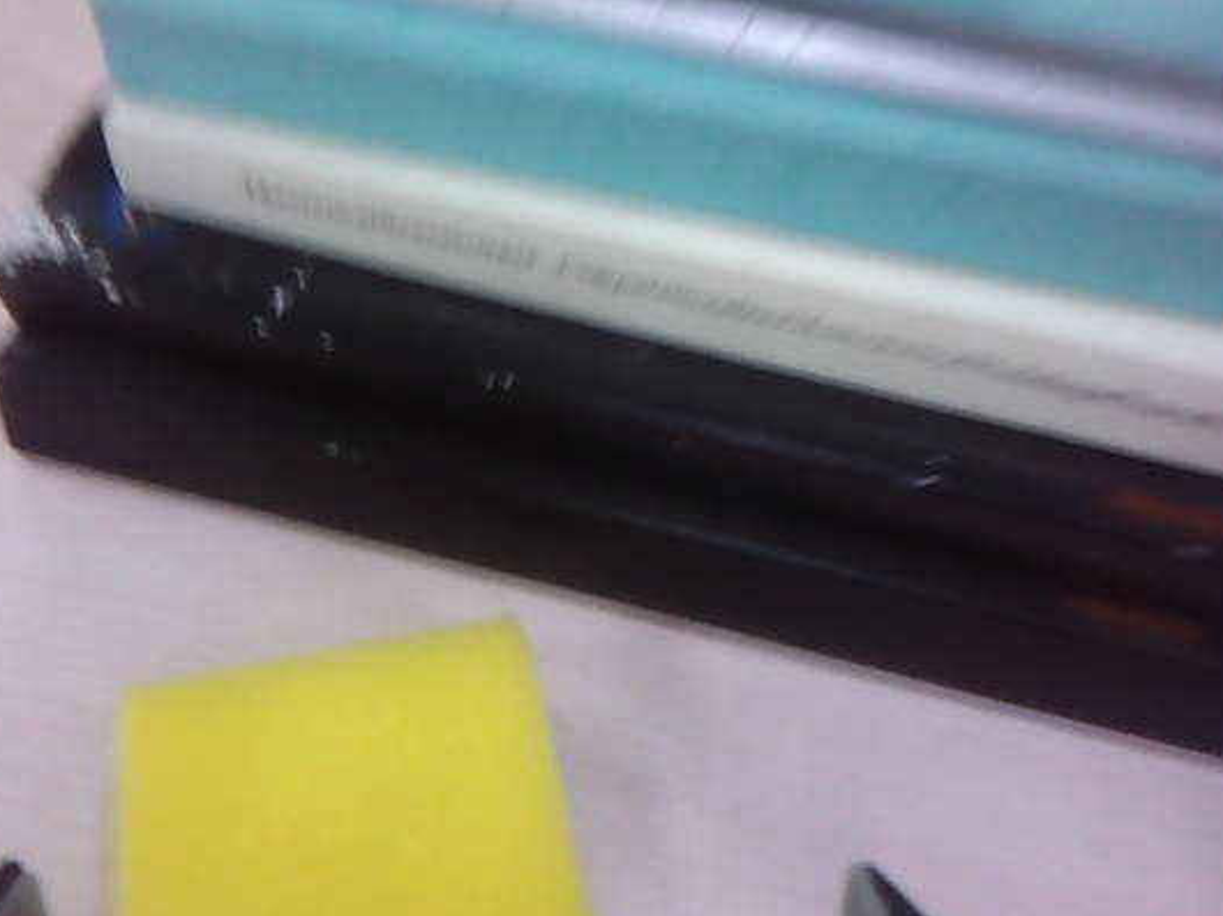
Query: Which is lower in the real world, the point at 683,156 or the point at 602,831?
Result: The point at 602,831
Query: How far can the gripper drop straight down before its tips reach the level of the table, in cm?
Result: 9.8 cm
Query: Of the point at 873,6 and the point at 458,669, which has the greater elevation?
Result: The point at 873,6
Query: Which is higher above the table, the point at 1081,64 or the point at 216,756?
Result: The point at 1081,64
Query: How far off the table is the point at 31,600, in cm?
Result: 0.0 cm
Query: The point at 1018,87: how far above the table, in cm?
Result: 9.9 cm
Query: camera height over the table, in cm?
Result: 19.7 cm
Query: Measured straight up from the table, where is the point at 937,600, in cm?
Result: 2.4 cm
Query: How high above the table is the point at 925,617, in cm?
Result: 1.9 cm
